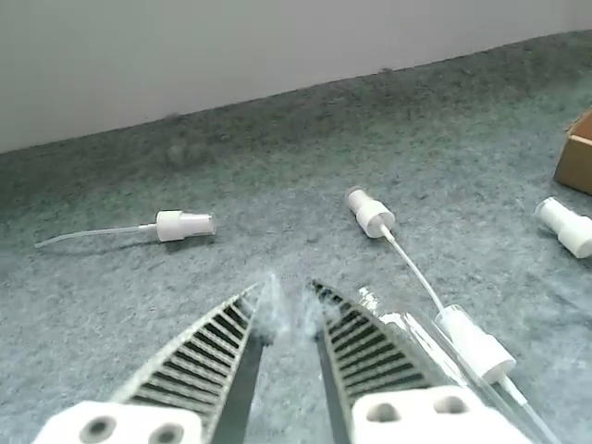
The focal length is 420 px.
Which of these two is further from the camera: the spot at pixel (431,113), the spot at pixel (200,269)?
the spot at pixel (431,113)
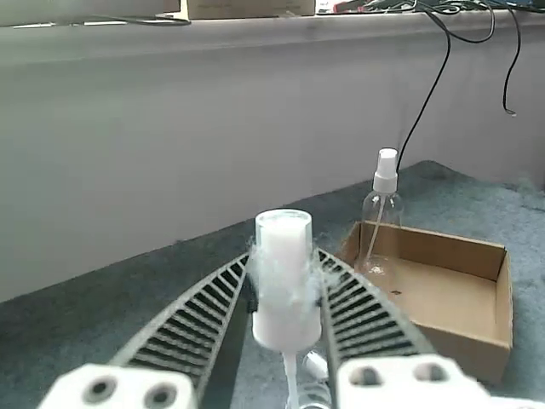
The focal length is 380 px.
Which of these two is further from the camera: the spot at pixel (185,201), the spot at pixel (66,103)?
the spot at pixel (185,201)
